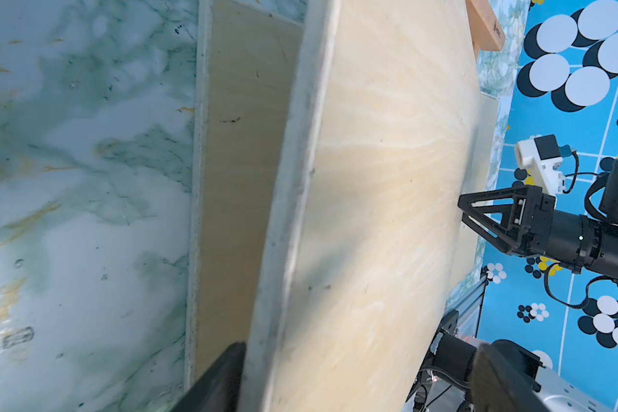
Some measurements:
The lateral and vertical move bringing the gripper in line with the plywood board at (363, 231) is 0.3 centimetres right and 2.1 centimetres up.
Looking down the gripper's axis, the fingertips are behind the plywood board at (363, 231) by 3.1 centimetres.
